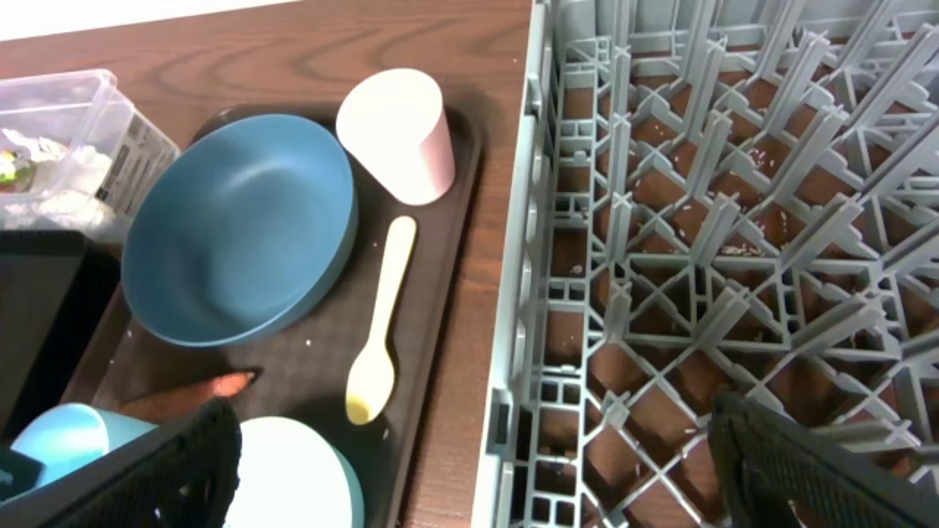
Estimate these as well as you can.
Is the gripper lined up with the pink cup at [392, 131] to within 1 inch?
no

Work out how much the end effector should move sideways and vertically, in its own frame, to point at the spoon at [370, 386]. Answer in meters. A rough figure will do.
left by 0.07 meters, then down by 0.14 meters

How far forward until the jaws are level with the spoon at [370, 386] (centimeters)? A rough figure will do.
19 centimeters

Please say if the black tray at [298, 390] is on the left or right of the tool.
left

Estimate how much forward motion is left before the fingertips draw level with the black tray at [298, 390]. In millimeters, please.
205 millimeters

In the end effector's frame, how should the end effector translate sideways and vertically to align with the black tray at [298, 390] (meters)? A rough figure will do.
left by 0.12 meters, then down by 0.16 meters

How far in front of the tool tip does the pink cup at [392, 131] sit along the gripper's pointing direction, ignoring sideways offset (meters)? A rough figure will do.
0.26 meters

